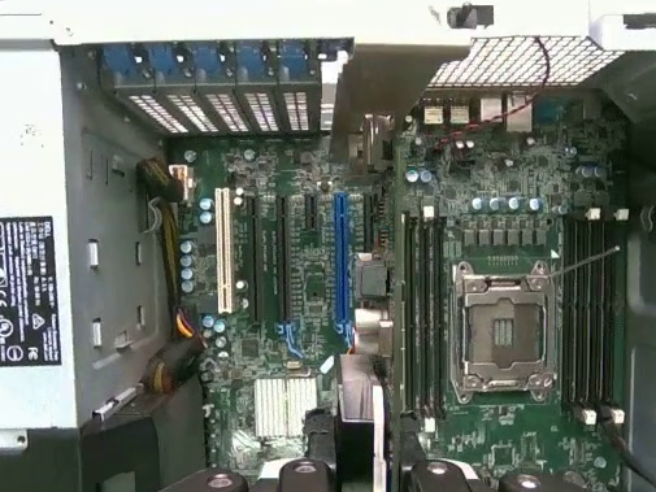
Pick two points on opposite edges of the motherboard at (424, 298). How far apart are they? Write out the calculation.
Physical size ≈ 31.5 cm
Edge pixels: (182, 302), (622, 295)
Size in the image = √((622 - 182)² + (302 - 295)²) = 440 px
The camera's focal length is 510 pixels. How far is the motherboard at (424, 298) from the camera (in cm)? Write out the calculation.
Distance = focal length · physical size / size in the image = 510 · 31.5 / 440 = 36.5 cm
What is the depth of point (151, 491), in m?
0.253
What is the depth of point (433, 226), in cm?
35.8
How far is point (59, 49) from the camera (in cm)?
21.2
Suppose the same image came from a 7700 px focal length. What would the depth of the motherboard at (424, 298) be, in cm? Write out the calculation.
Distance = focal length · physical size / size in the image = 7700 · 31.5 / 440 = 551.2 cm
